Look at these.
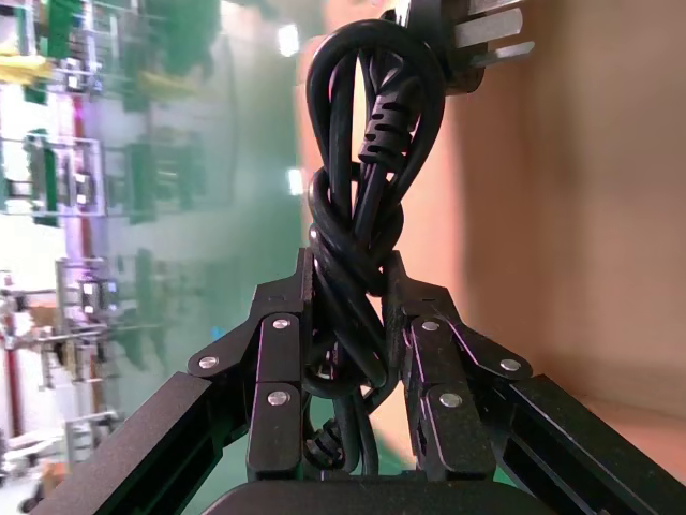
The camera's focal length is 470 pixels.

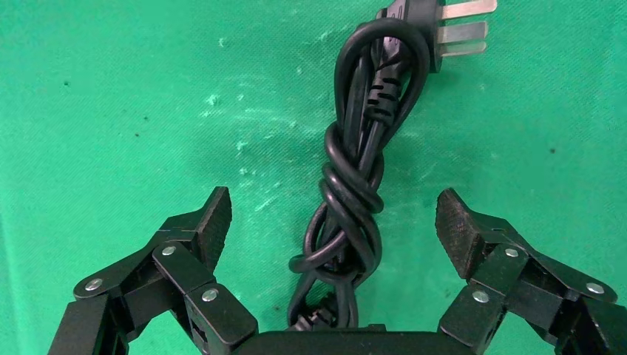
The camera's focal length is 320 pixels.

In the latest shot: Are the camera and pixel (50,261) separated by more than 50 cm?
No.

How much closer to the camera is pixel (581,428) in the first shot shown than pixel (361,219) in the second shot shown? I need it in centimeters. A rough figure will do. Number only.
5

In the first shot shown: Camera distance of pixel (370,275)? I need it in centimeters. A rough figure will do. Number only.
15

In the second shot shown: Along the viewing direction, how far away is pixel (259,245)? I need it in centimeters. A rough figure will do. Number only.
20

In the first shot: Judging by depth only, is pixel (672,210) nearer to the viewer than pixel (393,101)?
No.

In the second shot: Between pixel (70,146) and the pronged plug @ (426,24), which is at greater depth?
pixel (70,146)

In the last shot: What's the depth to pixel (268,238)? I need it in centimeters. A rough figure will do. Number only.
19

